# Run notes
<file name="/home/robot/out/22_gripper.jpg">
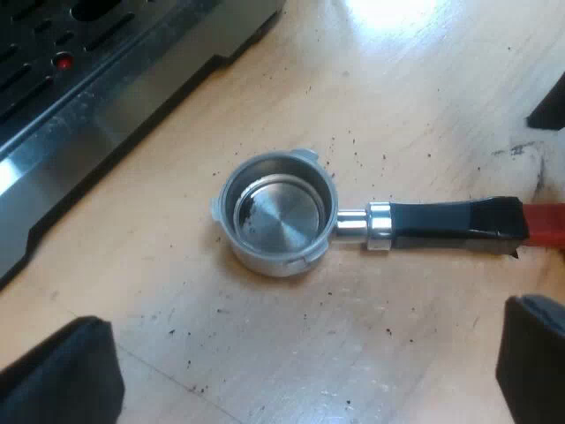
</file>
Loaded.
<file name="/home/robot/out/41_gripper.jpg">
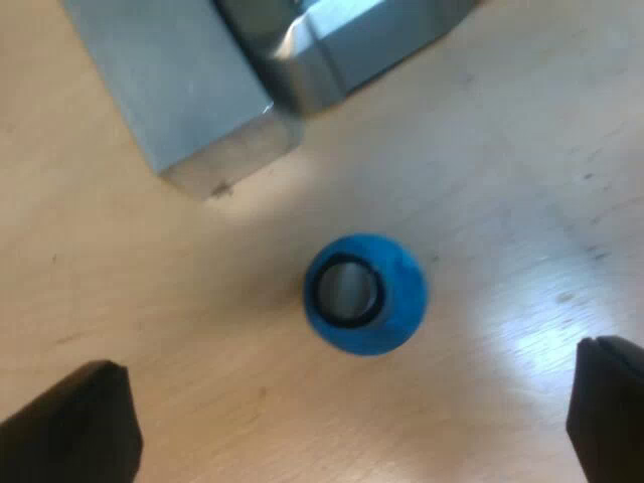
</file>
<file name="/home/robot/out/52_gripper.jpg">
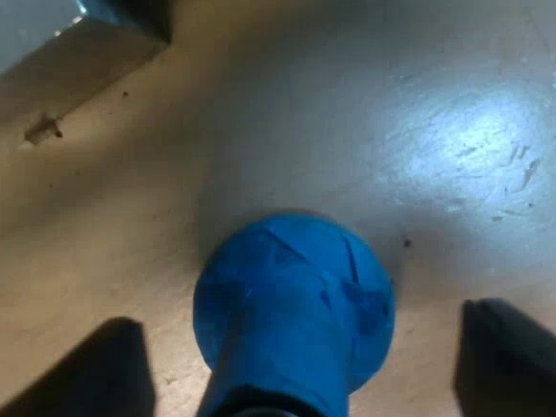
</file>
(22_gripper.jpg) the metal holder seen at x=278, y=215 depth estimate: 28.1 centimeters.
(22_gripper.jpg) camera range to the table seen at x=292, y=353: 26.3 centimeters.
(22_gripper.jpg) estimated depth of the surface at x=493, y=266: 29.6 centimeters.
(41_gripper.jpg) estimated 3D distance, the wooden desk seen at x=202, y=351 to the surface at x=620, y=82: 20.8 centimeters.
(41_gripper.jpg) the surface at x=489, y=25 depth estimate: 26.2 centimeters.
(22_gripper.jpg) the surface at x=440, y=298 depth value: 28.5 centimeters.
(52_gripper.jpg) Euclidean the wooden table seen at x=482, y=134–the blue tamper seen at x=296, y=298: 6.3 centimeters.
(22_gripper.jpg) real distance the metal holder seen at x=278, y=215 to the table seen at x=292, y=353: 7.1 centimeters.
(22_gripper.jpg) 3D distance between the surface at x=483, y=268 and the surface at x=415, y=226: 5.1 centimeters.
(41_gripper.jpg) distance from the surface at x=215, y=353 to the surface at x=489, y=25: 18.2 centimeters.
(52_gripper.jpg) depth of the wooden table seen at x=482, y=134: 14.1 centimeters.
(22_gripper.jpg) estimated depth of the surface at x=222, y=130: 33.1 centimeters.
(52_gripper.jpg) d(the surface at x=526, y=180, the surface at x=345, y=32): 5.6 centimeters.
